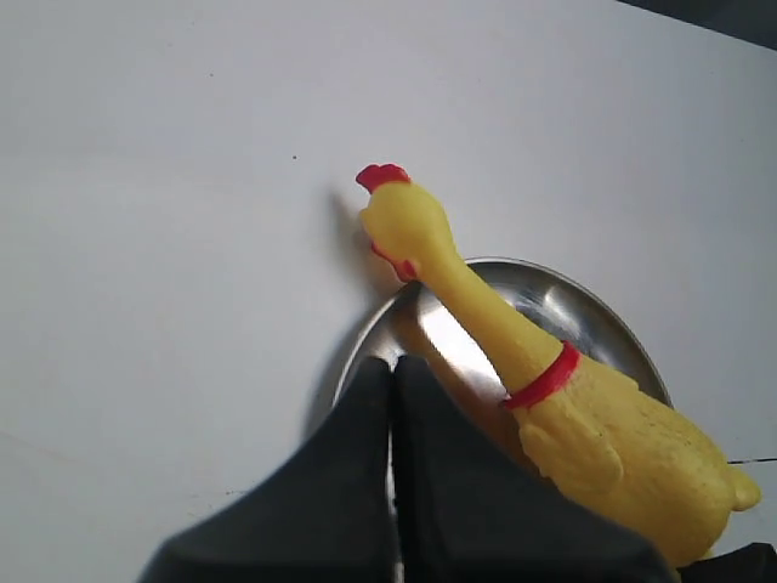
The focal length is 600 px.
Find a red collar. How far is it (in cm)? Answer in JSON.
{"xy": [551, 381], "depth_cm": 26.5}
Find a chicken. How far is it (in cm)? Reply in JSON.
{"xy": [619, 452], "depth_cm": 25.2}
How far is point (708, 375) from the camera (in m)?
0.463
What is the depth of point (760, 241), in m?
0.528
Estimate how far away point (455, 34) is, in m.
0.463
